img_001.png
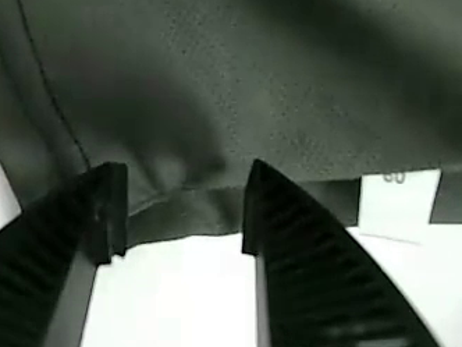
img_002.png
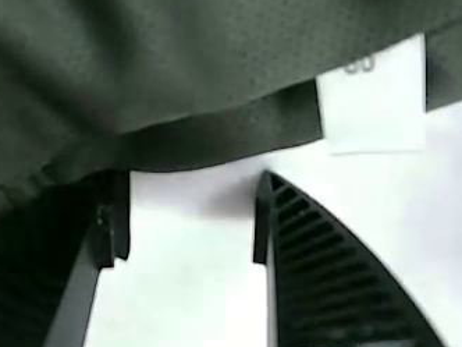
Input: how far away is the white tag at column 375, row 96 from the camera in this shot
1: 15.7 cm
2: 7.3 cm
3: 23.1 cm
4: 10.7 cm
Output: 4: 10.7 cm
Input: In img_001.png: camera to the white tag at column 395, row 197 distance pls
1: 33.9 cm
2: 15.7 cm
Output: 2: 15.7 cm
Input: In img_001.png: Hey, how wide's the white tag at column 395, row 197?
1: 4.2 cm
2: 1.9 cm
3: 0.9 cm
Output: 2: 1.9 cm
